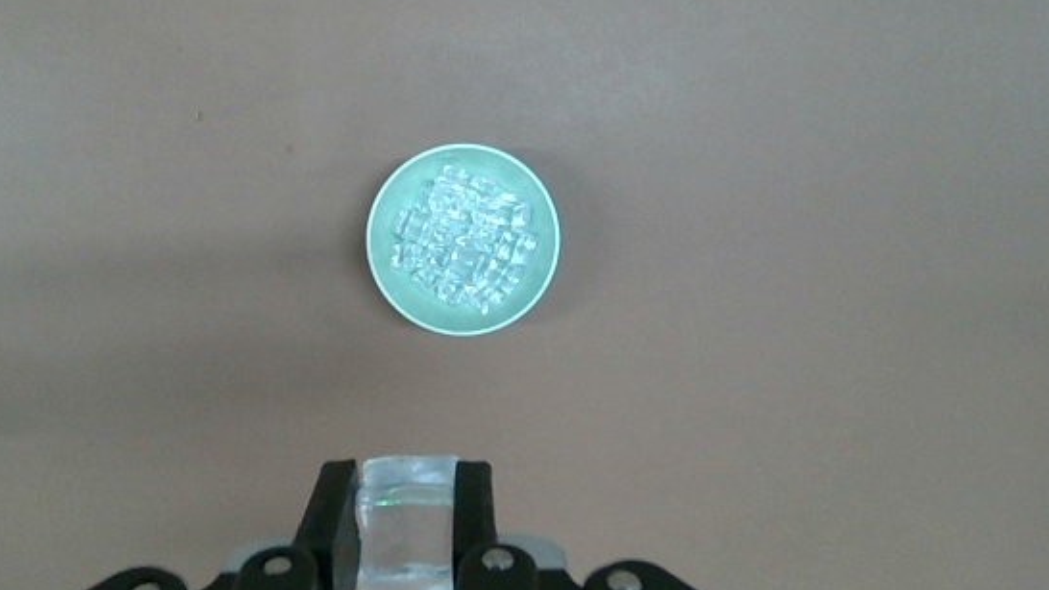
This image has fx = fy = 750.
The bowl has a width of 13.9 centimeters.
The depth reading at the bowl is 54.9 centimeters.
